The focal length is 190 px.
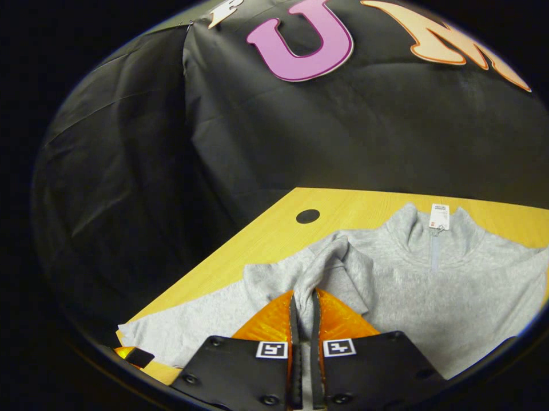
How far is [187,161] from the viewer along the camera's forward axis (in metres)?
0.822

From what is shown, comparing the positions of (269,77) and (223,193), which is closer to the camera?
(269,77)

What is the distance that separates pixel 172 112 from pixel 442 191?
1095 millimetres

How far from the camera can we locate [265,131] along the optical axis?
1.769 feet

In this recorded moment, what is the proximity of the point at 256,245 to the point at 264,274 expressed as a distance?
0.442ft

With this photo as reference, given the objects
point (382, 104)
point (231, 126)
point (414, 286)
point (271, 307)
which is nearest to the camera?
point (271, 307)

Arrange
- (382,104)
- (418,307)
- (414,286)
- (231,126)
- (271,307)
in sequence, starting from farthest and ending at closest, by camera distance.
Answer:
1. (231,126)
2. (382,104)
3. (414,286)
4. (418,307)
5. (271,307)

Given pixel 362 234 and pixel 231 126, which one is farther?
pixel 231 126

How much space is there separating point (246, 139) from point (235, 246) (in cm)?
42.7

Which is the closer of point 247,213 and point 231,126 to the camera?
point 231,126

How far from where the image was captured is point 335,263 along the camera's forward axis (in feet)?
0.556

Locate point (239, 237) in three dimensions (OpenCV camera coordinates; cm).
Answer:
(-9.1, 9.2, 45.8)

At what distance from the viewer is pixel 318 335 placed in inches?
2.73

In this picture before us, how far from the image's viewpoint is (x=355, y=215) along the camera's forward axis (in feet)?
1.245

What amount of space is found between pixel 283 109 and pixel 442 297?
22.36 inches

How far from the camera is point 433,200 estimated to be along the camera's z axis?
0.305m

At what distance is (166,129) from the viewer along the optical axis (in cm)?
68.2

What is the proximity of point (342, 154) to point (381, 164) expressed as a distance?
0.104 metres

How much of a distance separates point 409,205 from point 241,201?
2.442 ft

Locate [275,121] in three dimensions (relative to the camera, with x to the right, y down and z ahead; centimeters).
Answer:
(-0.6, -28.0, 49.3)

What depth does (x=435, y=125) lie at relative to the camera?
0.732ft

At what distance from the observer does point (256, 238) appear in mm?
430

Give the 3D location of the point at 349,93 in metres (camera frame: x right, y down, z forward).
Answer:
(0.151, -0.283, 0.308)
